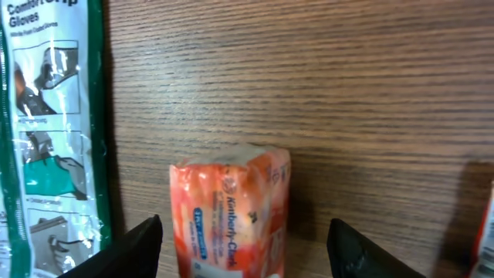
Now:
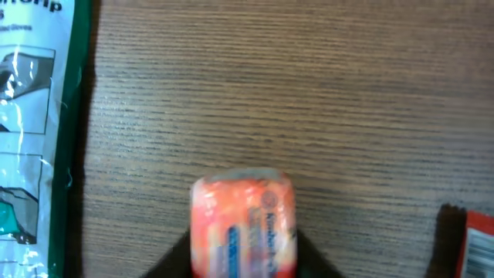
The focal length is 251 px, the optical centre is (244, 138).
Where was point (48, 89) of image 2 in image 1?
[76, 75]
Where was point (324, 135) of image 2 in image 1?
[322, 91]
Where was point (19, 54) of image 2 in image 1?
[53, 48]
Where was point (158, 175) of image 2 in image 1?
[171, 142]
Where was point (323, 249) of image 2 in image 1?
[325, 209]
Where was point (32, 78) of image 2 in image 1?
[64, 67]
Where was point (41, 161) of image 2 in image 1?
[81, 135]
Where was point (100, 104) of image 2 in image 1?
[120, 83]
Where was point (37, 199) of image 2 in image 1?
[82, 166]
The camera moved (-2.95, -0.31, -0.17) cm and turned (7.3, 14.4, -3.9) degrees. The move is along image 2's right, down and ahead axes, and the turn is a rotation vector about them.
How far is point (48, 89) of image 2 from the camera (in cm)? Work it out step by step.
Same point in image 1: (76, 75)
Lens distortion: small
Corrected for the turn = (76, 75) rotated by (-7.3, -14.4, 3.9) degrees = (-24, 82)
Parallax in x = -24 - 48 = -72 px
Pixels from centre = -24 - 244 = -268 px
Depth = (focal length * move right - pixels from centre * move ahead) / parallax = (251 * (-2.95) - (-268) * (-0.17)) / (-72) = (-740.45 - 45.56) / (-72) = -786.01 / (-72) = 10.9 cm
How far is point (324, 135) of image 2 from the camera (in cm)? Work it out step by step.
Same point in image 1: (322, 91)
Lens distortion: small
Corrected for the turn = (322, 91) rotated by (-7.3, -14.4, 3.9) degrees = (258, 128)
Parallax in x = 258 - 324 = -66 px
Pixels from centre = 258 - 244 = 14 px
Depth = (focal length * move right - pixels from centre * move ahead) / parallax = (251 * (-2.95) - 14 * (-0.17)) / (-66) = (-740.45 - (-2.38)) / (-66) = -738.07 / (-66) = 11.2 cm
